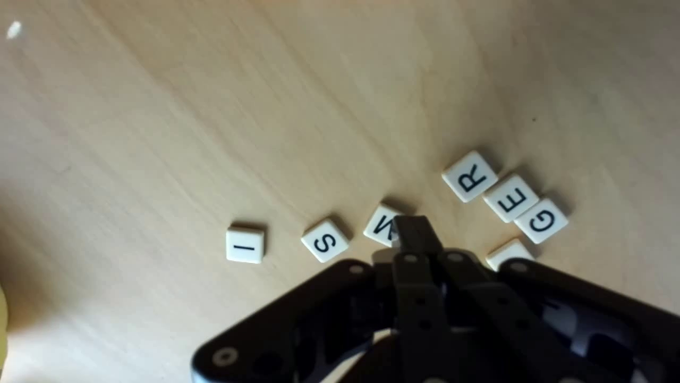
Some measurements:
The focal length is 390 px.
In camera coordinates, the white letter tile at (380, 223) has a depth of 19 cm.
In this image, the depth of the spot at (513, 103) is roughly 17 cm.
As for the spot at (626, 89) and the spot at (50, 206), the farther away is the spot at (50, 206).
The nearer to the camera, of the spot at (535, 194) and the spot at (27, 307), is the spot at (535, 194).
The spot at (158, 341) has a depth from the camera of 24 cm.
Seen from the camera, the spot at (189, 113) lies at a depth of 17 cm.
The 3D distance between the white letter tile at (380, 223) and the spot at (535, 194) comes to 7 cm.
